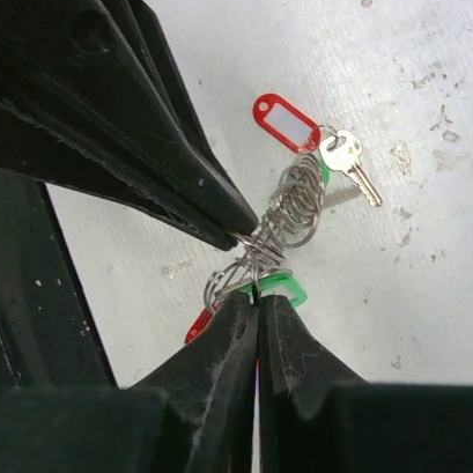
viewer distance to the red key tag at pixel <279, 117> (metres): 0.322
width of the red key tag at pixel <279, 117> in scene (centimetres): 2.4
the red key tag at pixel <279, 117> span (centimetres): 4.9
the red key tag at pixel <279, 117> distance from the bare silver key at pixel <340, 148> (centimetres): 4.4
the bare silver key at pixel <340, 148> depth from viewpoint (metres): 0.319
